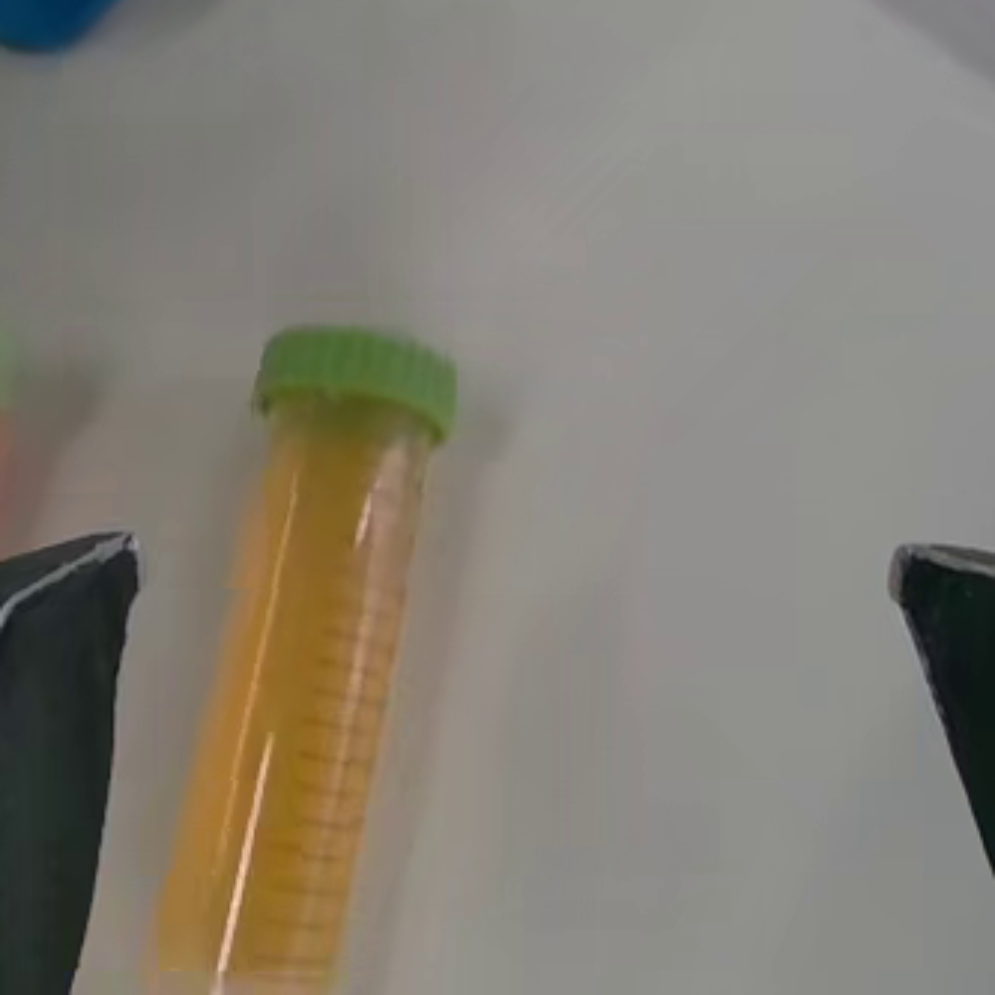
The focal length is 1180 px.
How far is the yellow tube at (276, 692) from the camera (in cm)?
19.0
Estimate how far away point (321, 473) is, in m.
0.193
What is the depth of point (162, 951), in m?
0.178
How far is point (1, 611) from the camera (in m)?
0.074
